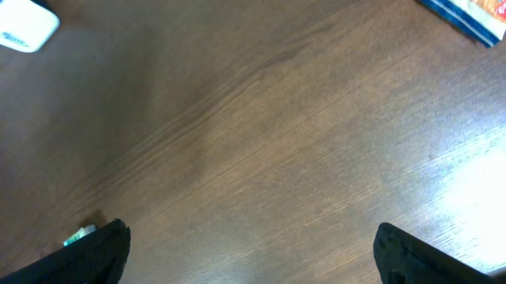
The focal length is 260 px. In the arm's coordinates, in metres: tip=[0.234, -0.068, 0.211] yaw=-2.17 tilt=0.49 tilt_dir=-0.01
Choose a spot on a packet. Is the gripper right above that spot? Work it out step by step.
Packet: pixel (477, 16)
Spot straight below the gripper: (304, 165)
Error right in the picture ≈ 0.158 m
Error up in the picture ≈ 0.148 m
Picture right, in the arm's axes = (cos(yaw), sin(yaw)) = (cos(-2.17), sin(-2.17)) = (-0.564, -0.826)
Picture up, in the arm's axes = (-sin(yaw), cos(yaw)) = (0.826, -0.564)
Move = error right × picture right + error up × picture up = 0.158 × (-0.564, -0.826) + 0.148 × (0.826, -0.564) = (0.033, -0.214) m
Goal = tip + move = (0.234, -0.068) + (0.033, -0.214) = (0.267, -0.282) m
Distance to move = √(0.033² + (-0.214)²) = 0.217 m
Lined up (within 0.02 m)? 0.217 ≥ 0.02, so no
